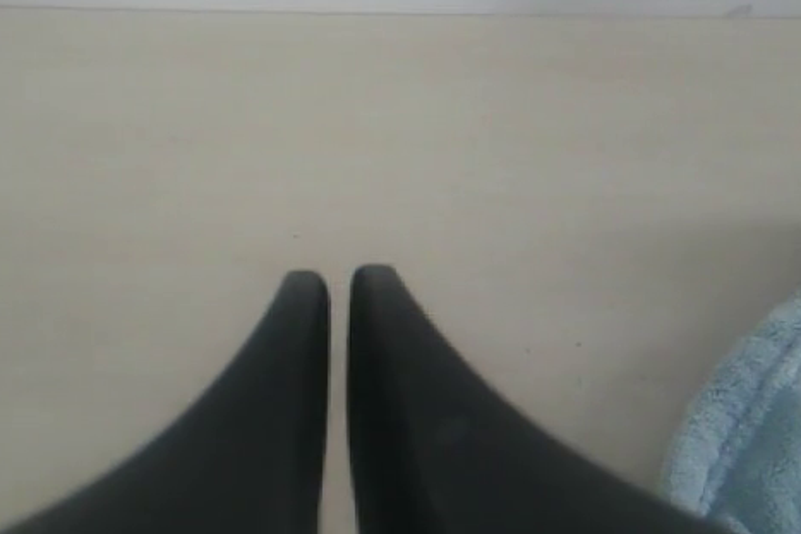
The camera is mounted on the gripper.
**From this vantage point, how far off is the towel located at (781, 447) in centimetres?**
Roughly 32.2 cm.

**In the gripper's own frame, what is the left/right and up/down move toward the towel in centimetres?**
16.6 cm to the right and 14.8 cm down.

